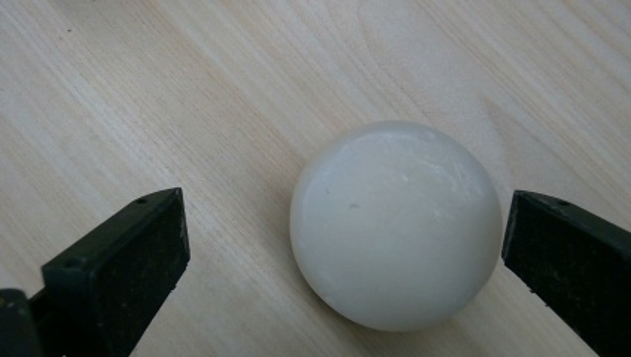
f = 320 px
how wide is the white round soap near (398, 216), more than 10 cm?
no
please estimate depth for the white round soap near (398, 216)
(in cm)
9.3
